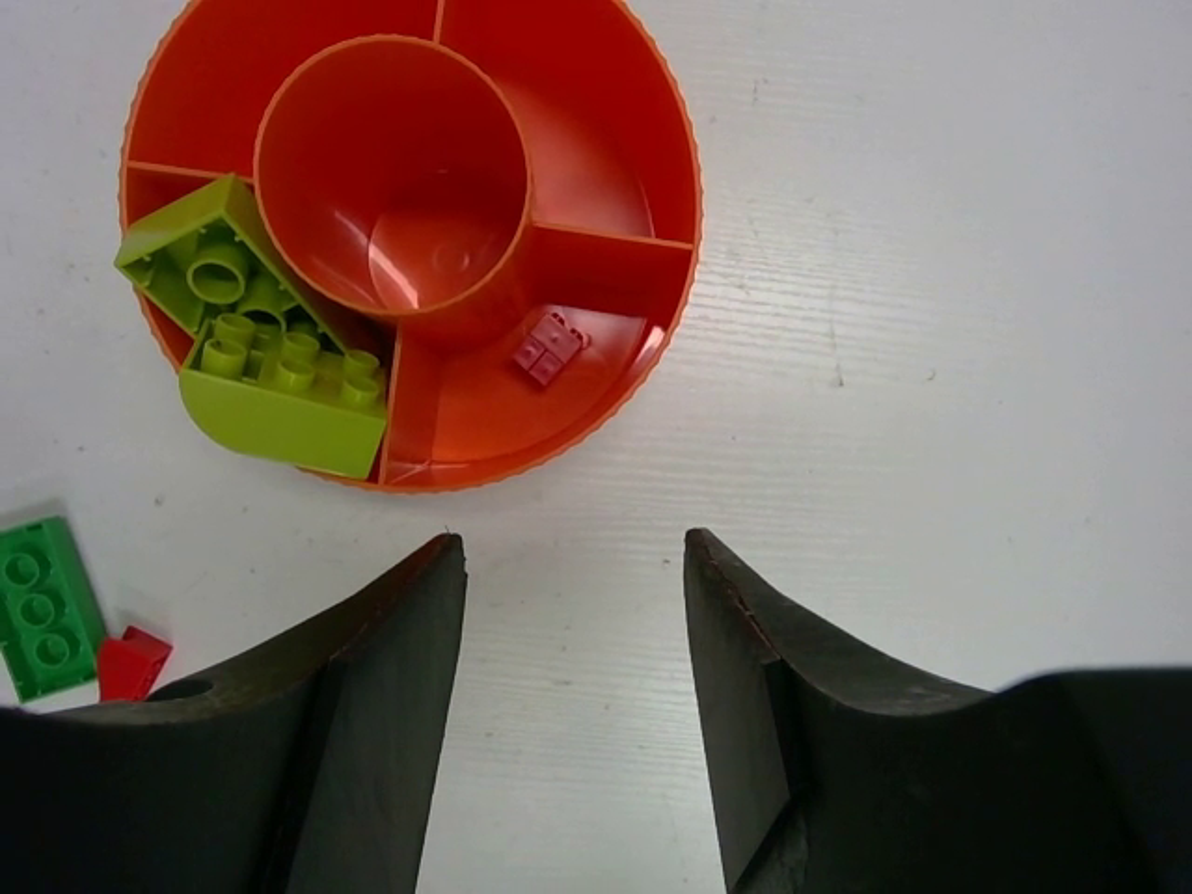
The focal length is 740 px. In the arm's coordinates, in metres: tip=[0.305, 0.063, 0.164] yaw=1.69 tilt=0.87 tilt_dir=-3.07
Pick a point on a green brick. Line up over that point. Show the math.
Green brick: at (51, 623)
Going straight down, the gripper lands at: (568, 499)
Gap right in the picture ≈ -0.193 m
Gap up in the picture ≈ -0.041 m
Picture right, in the arm's axes = (cos(yaw), sin(yaw)) = (cos(1.69), sin(1.69)) = (-0.119, 0.993)
Picture up, in the arm's axes = (-sin(yaw), cos(yaw)) = (-0.993, -0.119)
Move = gap right × picture right + gap up × picture up = -0.193 × (-0.119, 0.993) + (-0.041) × (-0.993, -0.119) = (0.064, -0.187) m
Goal = tip + move = (0.305, 0.063) + (0.064, -0.187) = (0.369, -0.124) m
Distance to move = √(0.064² + (-0.187)²) = 0.198 m
Lined up before moving (within 0.02 m)? 0.198 ≥ 0.02, so no
